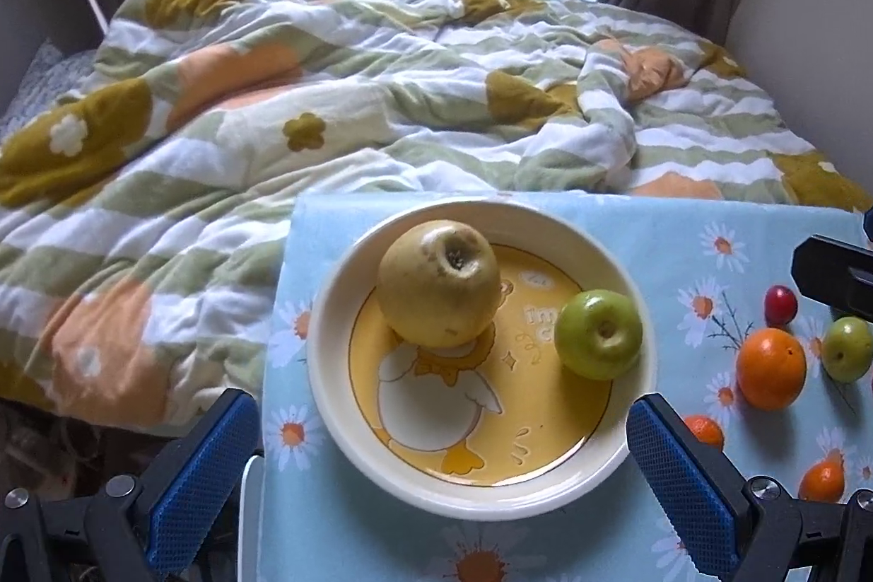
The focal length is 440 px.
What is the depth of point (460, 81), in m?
0.68
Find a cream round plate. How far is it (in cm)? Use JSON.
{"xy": [485, 428], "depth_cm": 23.4}
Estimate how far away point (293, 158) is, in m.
0.62
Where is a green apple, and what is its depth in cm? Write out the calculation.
Location: (599, 332)
Edge pixels: (598, 289), (598, 380)
Size in the image = 380 - 289 = 91 px
Physical size ~ 5.0 cm
Distance from the camera = focal length * physical size / size in the image = 440 * 5.0 / 91 = 24.2 cm
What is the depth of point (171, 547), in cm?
5.7
